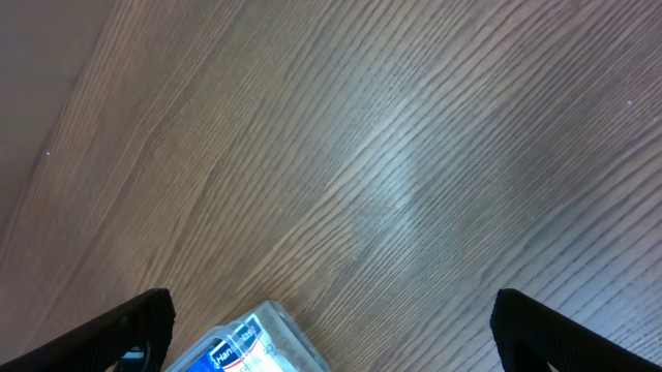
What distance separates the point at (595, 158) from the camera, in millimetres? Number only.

274

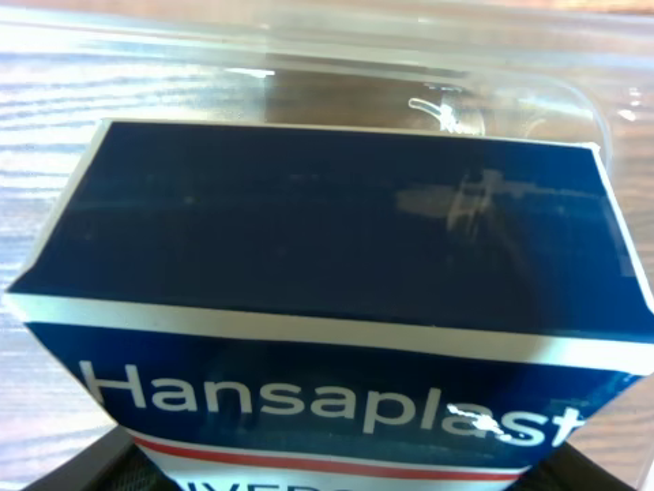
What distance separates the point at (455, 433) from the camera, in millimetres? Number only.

56

